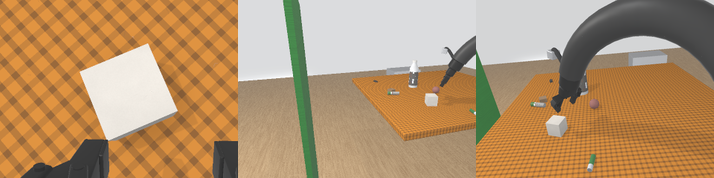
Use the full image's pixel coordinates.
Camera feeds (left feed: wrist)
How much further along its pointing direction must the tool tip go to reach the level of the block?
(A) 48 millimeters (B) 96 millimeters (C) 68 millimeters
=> C
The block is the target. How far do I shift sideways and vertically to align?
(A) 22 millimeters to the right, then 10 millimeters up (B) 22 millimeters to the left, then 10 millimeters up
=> B
